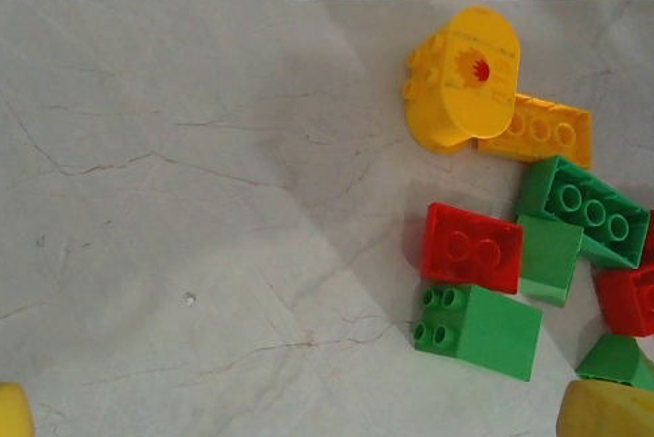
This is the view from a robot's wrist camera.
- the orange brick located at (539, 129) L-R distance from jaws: right 12.9 centimetres
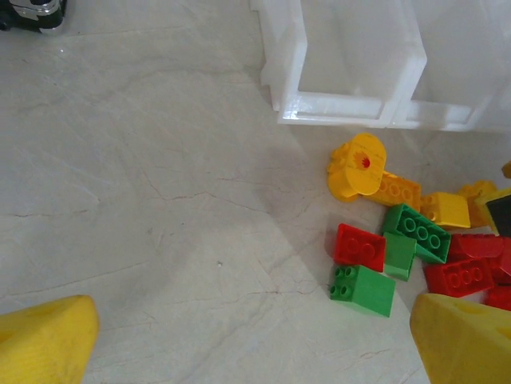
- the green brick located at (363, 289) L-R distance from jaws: right 9.1 centimetres
